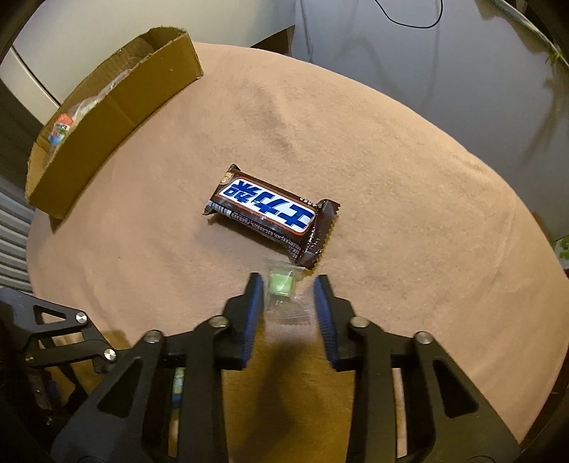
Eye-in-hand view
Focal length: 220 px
<question>How far is the open cardboard box @ <117, 107> located from the brown chocolate bar @ <267, 210>?
a. 0.05 metres
b. 0.19 metres
c. 0.10 metres
d. 0.03 metres</question>
<answer>b</answer>
<question>please estimate depth for the open cardboard box @ <117, 107>
a. 0.22 metres
b. 0.14 metres
c. 0.09 metres</question>
<answer>b</answer>
<question>Of the tan cloth @ <391, 171> and the brown chocolate bar @ <267, 210>, which has the smaller depth?
a. the brown chocolate bar
b. the tan cloth</question>
<answer>a</answer>
<question>depth of the spot at pixel <201, 103>
a. 0.18 metres
b. 0.08 metres
c. 0.28 metres
d. 0.12 metres</question>
<answer>a</answer>
<question>I wonder if the spot at pixel <134, 92> is further away from the camera than the spot at pixel <267, 406>.
a. No
b. Yes</question>
<answer>b</answer>
<question>Give the depth of the spot at pixel <220, 53> relative to the camera.
a. 0.10 metres
b. 0.45 metres
c. 0.21 metres</question>
<answer>c</answer>
<question>What's the length of the vector from the tan cloth @ <391, 171> to the spot at pixel <342, 326>?
a. 0.08 metres
b. 0.12 metres</question>
<answer>b</answer>
<question>how far between the spot at pixel <258, 245> and the spot at pixel <201, 103>
a. 0.56 metres
b. 0.30 metres
c. 0.16 metres</question>
<answer>c</answer>
